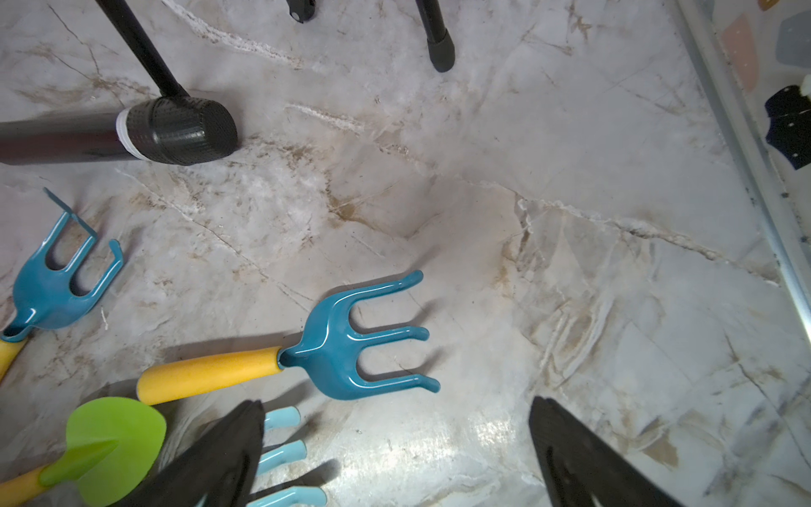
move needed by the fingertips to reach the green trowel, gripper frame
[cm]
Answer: left 21.9, then down 12.4, then forward 7.5
